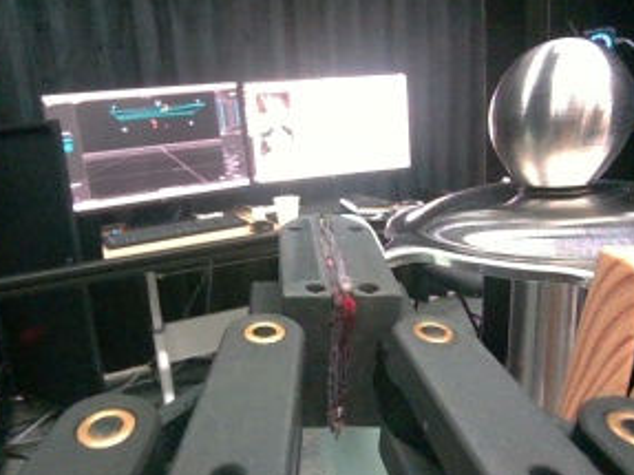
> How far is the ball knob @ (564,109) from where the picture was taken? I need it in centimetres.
About 11.4 centimetres.
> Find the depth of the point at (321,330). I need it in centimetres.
About 8.3 centimetres.
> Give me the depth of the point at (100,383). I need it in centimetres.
About 154.6 centimetres.
